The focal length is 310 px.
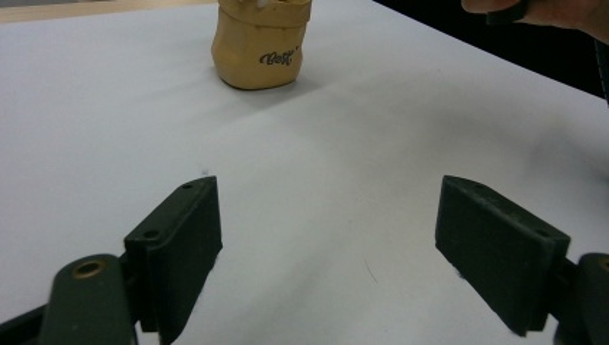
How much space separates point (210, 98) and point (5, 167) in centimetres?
14.2

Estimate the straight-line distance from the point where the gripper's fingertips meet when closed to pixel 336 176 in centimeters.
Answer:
11.4

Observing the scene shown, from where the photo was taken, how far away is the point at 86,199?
6.86 inches

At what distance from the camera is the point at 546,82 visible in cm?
44.6

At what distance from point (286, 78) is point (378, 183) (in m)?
0.136

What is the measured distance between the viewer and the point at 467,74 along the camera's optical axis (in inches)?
16.41

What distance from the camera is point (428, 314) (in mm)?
163

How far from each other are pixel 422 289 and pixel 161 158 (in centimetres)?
18.0

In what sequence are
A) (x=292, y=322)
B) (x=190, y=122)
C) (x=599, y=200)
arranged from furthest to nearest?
1. (x=599, y=200)
2. (x=190, y=122)
3. (x=292, y=322)

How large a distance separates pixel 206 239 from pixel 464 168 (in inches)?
9.46

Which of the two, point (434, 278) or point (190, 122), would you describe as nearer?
point (434, 278)

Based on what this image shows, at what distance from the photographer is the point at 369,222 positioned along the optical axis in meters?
0.201

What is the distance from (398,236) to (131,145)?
0.611ft

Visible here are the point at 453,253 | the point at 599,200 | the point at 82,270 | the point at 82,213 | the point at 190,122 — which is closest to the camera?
the point at 82,270

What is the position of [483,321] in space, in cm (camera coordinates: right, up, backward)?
(9.6, -7.9, -16.5)

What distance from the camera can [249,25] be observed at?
0.245 meters

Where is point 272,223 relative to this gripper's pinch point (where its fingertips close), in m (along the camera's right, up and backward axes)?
(-0.029, -0.023, -0.072)

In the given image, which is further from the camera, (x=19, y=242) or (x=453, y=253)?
(x=19, y=242)

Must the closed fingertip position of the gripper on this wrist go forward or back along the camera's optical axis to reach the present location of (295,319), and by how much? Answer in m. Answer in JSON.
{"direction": "forward", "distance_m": 0.035}

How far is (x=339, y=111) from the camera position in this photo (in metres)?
0.291

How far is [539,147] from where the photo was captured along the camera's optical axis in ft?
1.021

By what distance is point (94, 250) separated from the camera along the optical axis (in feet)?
0.506

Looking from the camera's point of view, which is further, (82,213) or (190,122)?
(190,122)

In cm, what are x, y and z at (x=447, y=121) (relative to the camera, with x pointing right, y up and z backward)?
(14.5, 5.2, -31.4)

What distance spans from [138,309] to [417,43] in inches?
19.69

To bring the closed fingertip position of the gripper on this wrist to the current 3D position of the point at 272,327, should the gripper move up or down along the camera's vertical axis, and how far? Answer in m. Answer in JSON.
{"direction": "down", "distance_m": 0.064}

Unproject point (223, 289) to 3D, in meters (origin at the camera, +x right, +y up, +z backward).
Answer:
(-0.040, -0.057, -0.152)
